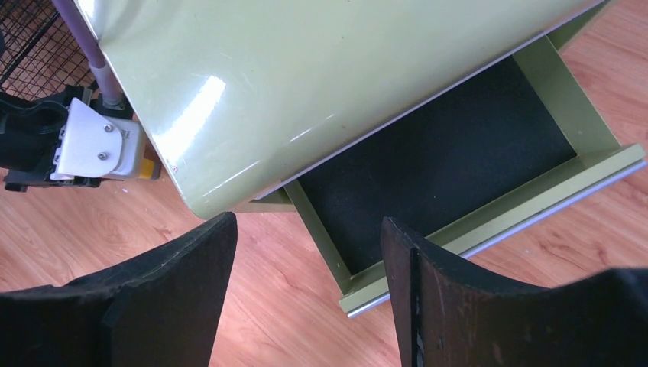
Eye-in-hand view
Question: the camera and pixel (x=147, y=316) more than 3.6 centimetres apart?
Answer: yes

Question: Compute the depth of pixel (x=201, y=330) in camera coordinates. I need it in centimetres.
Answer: 10.8 centimetres

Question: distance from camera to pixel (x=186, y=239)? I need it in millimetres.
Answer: 108 millimetres

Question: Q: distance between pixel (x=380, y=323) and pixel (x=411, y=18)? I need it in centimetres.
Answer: 27.2 centimetres

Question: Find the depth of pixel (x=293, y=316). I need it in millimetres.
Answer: 337 millimetres

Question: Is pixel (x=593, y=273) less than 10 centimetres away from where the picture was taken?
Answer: no

